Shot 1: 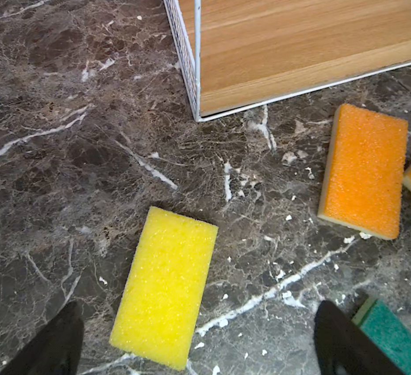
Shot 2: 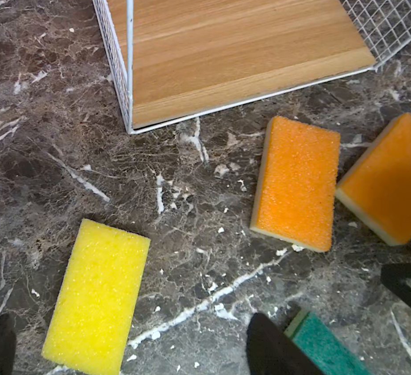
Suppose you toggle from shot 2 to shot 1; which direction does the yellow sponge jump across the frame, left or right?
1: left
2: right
2
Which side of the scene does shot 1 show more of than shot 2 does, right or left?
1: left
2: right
1
